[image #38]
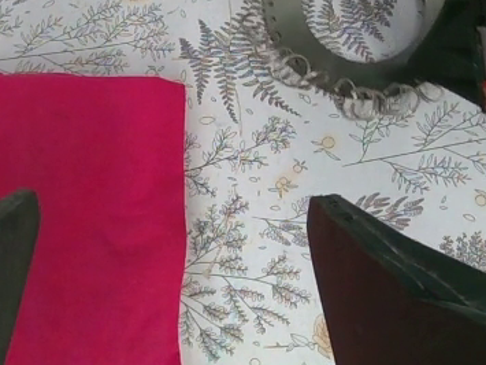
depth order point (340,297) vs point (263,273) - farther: point (263,273)
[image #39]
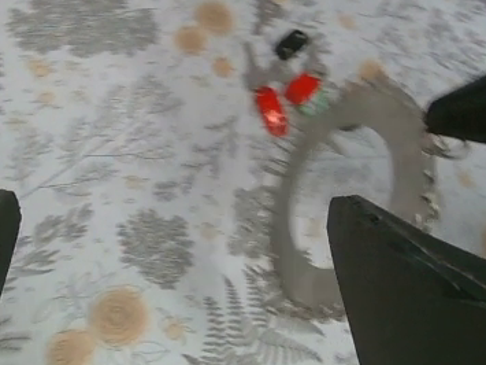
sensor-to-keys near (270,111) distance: 49 centimetres
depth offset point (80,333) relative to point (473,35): -30 centimetres
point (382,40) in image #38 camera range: 38 centimetres
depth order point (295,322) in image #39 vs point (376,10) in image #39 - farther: point (376,10) in image #39
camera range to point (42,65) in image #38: 35 centimetres
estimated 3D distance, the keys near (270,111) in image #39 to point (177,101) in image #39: 9 centimetres
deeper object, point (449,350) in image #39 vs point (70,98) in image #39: point (70,98) in image #39
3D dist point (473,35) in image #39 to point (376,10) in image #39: 14 centimetres
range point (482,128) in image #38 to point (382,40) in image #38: 9 centimetres
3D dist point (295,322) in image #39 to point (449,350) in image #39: 36 centimetres
